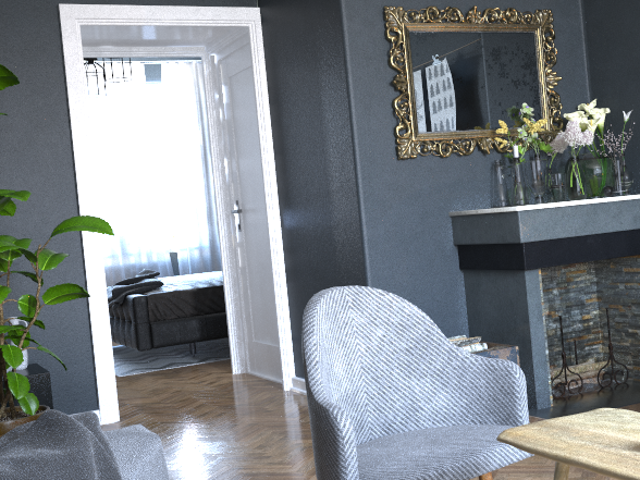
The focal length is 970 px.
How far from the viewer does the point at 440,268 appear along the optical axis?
4.94 meters

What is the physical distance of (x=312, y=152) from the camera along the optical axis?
5.23 m

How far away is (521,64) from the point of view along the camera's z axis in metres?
5.14

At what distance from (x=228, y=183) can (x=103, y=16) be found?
5.18 feet

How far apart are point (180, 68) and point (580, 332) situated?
624 cm

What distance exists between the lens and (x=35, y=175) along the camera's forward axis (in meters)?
5.27

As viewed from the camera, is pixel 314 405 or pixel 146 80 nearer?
pixel 314 405

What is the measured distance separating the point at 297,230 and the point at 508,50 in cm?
155

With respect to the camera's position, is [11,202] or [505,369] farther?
[11,202]

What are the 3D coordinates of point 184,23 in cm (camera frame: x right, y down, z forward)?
(-77, -124, 559)

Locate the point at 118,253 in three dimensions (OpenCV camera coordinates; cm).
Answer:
(-203, 13, 994)

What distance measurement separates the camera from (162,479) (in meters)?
2.00

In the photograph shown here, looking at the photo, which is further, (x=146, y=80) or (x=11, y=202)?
(x=146, y=80)

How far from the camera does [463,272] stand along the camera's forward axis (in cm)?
499

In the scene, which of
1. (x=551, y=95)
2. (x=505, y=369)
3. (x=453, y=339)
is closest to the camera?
(x=505, y=369)

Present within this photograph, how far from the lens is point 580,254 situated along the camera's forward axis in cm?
457

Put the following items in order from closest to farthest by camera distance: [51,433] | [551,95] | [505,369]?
[51,433]
[505,369]
[551,95]

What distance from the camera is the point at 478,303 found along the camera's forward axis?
4884mm

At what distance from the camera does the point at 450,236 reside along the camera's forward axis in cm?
496

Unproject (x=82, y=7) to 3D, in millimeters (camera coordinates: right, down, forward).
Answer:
(-1282, -1262, 5342)

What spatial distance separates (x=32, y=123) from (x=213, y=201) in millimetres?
5109

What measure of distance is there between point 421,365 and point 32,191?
128 inches

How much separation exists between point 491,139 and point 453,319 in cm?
97
